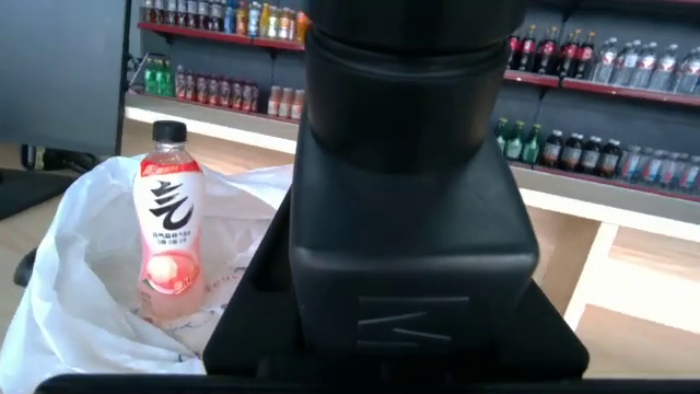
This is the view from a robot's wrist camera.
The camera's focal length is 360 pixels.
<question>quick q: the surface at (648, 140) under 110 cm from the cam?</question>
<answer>No</answer>
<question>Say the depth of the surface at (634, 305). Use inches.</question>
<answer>19.8 in</answer>
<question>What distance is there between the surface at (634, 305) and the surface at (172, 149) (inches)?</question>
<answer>24.9 in</answer>
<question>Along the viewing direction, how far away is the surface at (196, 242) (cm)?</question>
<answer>39.0 cm</answer>
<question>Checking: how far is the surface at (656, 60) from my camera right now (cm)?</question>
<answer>158.8 cm</answer>
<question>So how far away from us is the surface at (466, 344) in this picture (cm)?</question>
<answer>6.7 cm</answer>
